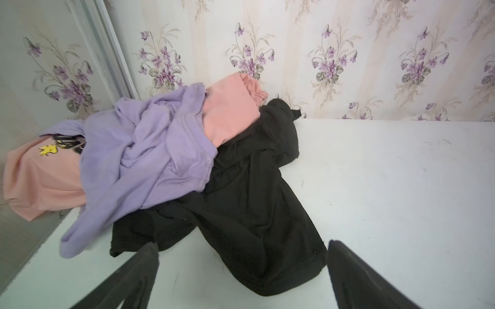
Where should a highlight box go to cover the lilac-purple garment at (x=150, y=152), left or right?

left

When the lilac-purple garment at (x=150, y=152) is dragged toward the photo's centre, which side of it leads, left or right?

right

